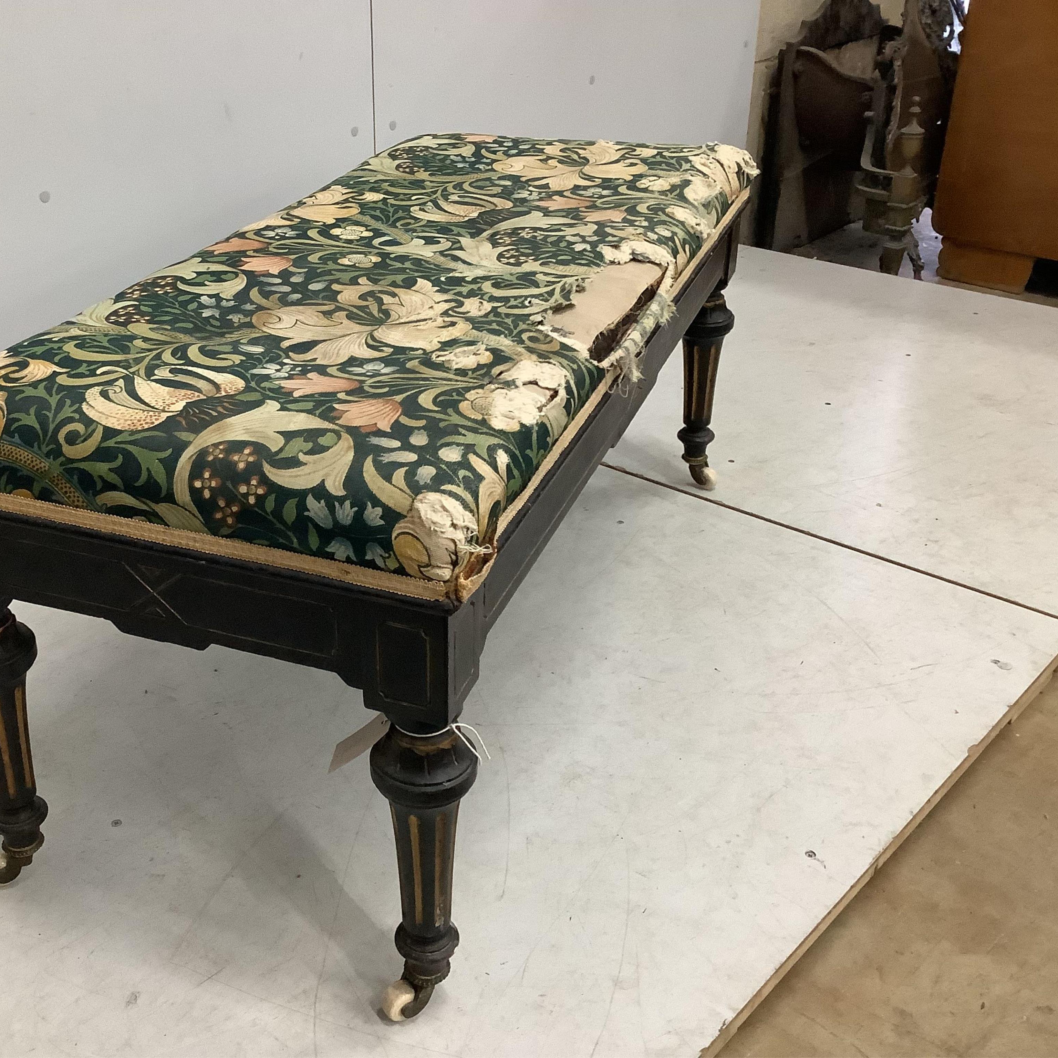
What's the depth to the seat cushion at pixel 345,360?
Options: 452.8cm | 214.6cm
214.6cm
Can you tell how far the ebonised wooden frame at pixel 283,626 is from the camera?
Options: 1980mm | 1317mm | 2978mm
1980mm
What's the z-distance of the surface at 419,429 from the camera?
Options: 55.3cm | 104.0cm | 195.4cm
195.4cm
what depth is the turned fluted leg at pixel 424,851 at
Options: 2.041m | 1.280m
2.041m
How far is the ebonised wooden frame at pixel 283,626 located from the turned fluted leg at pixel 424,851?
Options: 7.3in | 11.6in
11.6in
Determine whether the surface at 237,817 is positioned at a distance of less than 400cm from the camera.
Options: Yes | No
Yes
